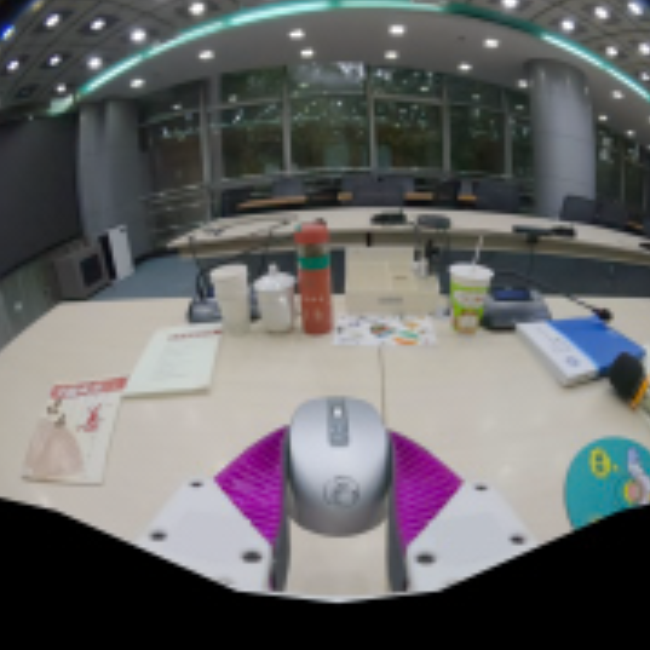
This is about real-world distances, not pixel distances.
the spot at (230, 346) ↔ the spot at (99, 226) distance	469.2 centimetres
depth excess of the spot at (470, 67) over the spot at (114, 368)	269.6 centimetres
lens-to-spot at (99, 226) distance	370.9 centimetres
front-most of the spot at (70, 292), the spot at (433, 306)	The spot at (433, 306)
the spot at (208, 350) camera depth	61.4 centimetres
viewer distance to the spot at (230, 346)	64.2 centimetres
